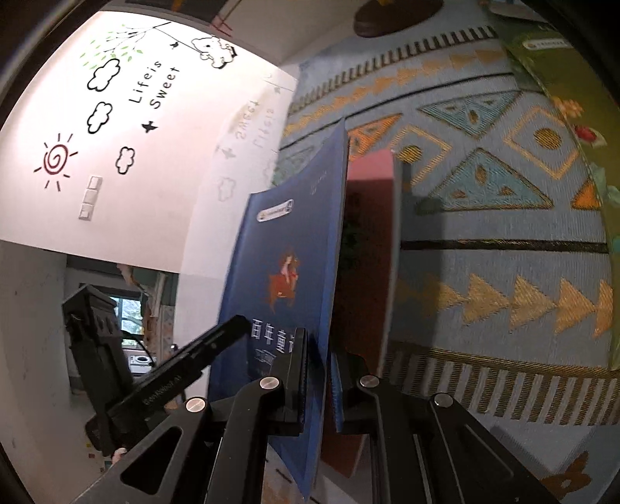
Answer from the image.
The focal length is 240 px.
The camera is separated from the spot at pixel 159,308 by 53.3 inches.
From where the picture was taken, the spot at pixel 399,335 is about 5.2 inches away.
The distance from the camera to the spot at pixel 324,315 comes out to 4.7 inches.
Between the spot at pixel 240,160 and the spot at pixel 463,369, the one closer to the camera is the spot at pixel 463,369.
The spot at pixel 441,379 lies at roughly 4.2 inches from the camera.
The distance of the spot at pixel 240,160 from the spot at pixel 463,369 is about 16.2 inches.
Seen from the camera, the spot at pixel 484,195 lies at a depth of 4.0 inches.
